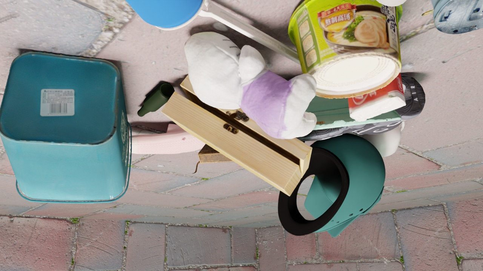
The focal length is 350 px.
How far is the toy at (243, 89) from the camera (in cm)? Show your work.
Edge pixels: (184, 53), (316, 117)
True size: about 20.9 cm
Size in pixels = sqrt((316 - 184)^2 + (117 - 53)^2) = 147 px
Depth = focal length * true size / size in pixels = 350 * 20.9 / 147 = 49.8 cm
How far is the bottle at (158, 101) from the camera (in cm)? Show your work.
Edge pixels: (139, 116), (171, 84)
True size: about 8.6 cm
Size in pixels = sqrt((171 - 139)^2 + (116 - 84)^2) = 45 px
Depth = focal length * true size / size in pixels = 350 * 8.6 / 45 = 66.9 cm
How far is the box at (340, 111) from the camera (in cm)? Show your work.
Edge pixels: (314, 127), (400, 117)
True size: about 14.6 cm
Size in pixels = sqrt((400 - 314)^2 + (127 - 117)^2) = 87 px
Depth = focal length * true size / size in pixels = 350 * 14.6 / 87 = 58.7 cm
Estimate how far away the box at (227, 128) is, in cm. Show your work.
Edge pixels: (172, 93), (304, 174)
True size: about 27.1 cm
Size in pixels = sqrt((304 - 172)^2 + (174 - 93)^2) = 155 px
Depth = focal length * true size / size in pixels = 350 * 27.1 / 155 = 61.2 cm
